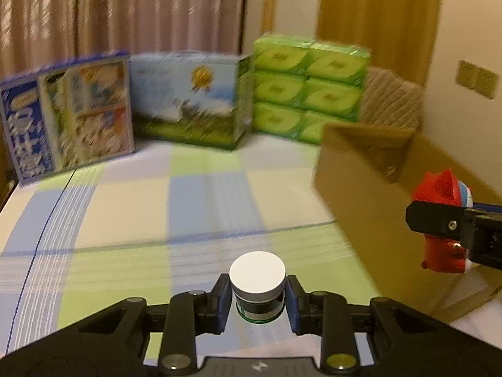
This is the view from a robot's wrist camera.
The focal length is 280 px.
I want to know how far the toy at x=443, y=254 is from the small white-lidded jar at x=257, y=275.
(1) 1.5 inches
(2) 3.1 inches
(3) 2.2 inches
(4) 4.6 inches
(4)
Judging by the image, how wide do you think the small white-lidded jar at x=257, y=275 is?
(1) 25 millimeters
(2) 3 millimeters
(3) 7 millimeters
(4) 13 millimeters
(1)
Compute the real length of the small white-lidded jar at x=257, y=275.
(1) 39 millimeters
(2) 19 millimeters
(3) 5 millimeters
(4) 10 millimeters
(1)
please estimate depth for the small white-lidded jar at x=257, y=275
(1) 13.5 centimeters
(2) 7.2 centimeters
(1)
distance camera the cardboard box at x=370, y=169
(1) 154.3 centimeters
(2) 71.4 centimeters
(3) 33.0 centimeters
(3)
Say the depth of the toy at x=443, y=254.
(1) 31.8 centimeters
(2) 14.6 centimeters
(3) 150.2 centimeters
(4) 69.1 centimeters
(2)
